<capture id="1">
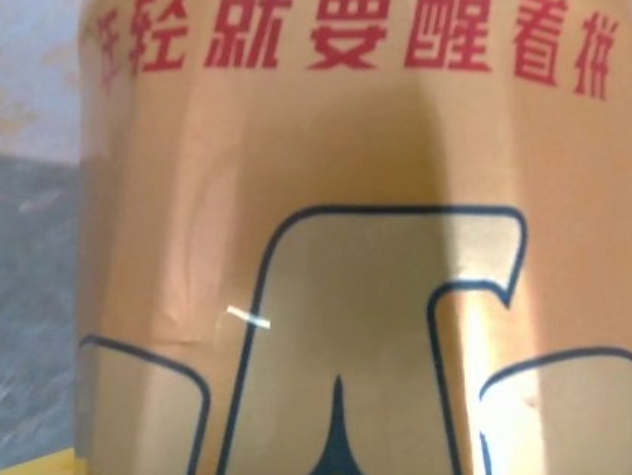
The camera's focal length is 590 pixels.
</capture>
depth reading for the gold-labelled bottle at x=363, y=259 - 54 millimeters
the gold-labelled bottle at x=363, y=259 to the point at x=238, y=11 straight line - 26 millimeters
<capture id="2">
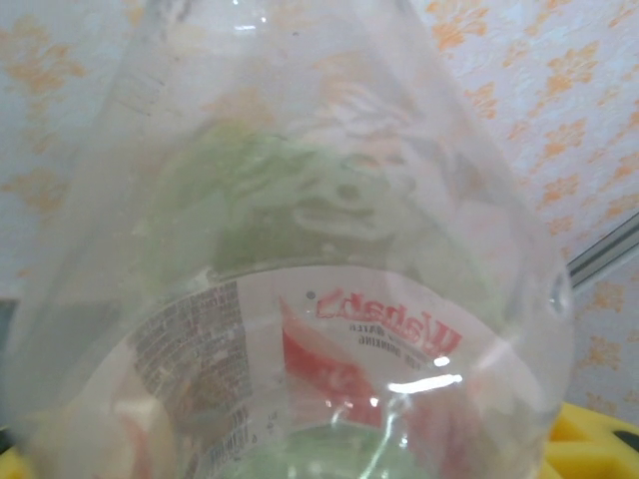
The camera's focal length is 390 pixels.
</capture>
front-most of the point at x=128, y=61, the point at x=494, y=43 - The point at x=128, y=61
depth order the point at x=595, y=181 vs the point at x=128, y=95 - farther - The point at x=595, y=181
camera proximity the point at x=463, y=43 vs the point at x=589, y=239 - The point at x=463, y=43
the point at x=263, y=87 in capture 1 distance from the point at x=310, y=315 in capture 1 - 22 millimeters
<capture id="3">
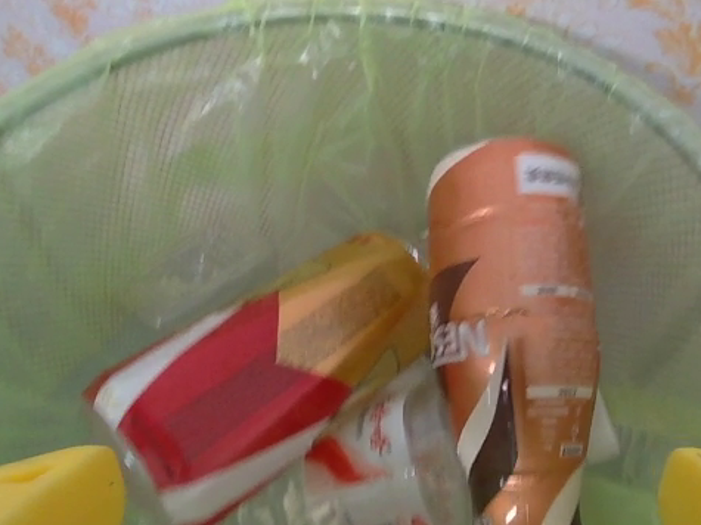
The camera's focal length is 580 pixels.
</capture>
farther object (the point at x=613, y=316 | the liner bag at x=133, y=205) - The liner bag at x=133, y=205
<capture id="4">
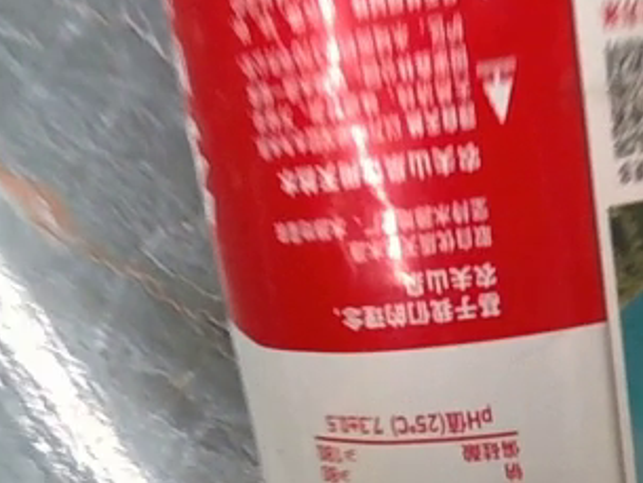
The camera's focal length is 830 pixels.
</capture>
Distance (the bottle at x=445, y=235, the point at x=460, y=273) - 4 millimeters
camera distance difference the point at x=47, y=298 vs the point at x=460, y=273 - 66 millimeters
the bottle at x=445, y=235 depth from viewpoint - 75 millimeters
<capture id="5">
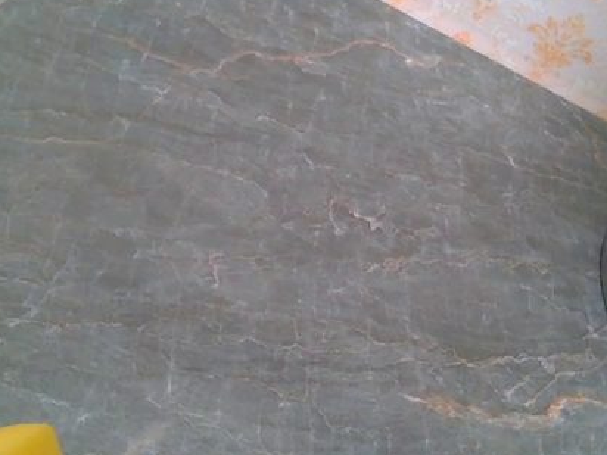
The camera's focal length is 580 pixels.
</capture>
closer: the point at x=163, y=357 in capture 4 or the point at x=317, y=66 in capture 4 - The point at x=317, y=66 in capture 4
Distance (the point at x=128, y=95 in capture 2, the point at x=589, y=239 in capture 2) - 681 millimeters
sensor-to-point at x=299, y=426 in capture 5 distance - 310 millimeters
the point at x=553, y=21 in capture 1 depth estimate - 56 millimeters
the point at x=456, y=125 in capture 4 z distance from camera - 73 millimeters
